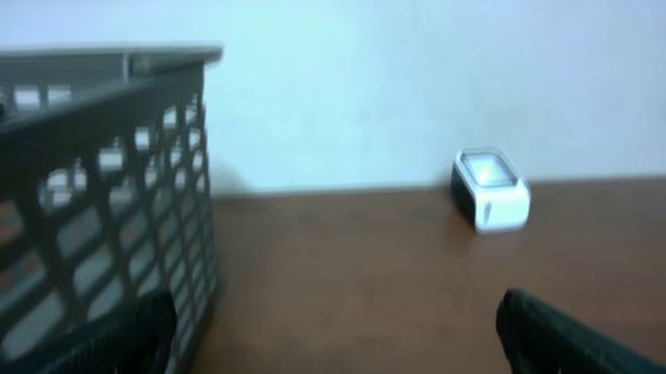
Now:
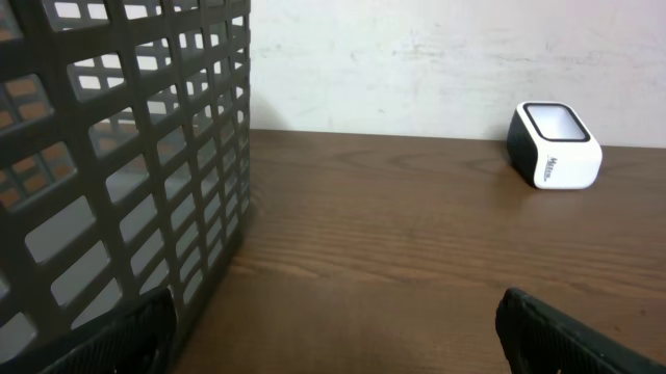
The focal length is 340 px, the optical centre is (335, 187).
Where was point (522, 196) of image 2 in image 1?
[468, 242]
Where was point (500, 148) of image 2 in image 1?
[446, 194]
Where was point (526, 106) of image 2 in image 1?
[462, 157]
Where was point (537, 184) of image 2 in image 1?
[478, 229]
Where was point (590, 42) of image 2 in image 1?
[509, 100]
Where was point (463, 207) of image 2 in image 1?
[415, 255]
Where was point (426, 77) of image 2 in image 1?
[374, 136]
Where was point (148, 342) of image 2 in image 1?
on the gripper
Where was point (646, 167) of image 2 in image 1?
[571, 203]
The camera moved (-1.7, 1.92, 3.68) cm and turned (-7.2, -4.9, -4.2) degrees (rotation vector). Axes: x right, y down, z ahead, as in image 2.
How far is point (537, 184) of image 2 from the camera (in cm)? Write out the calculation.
Same point in image 1: (478, 229)
Lens distortion: small
Without the rotation = (478, 229) rotated by (7.2, 4.9, 4.2) degrees = (510, 199)
Parallax in x = 510 - 537 = -27 px
Pixels from centre = 510 - 335 = 175 px
Depth = (focal length * move right - pixels from centre * move ahead) / parallax = (340 * (-1.7) - 175 * 3.68) / (-27) = (-578 - 644) / (-27) = -1222 / (-27) = 45.3 cm
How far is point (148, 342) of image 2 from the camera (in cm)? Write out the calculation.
Same point in image 1: it moves with the camera, so can't triangulate
Estimated depth ~ 8.4 cm
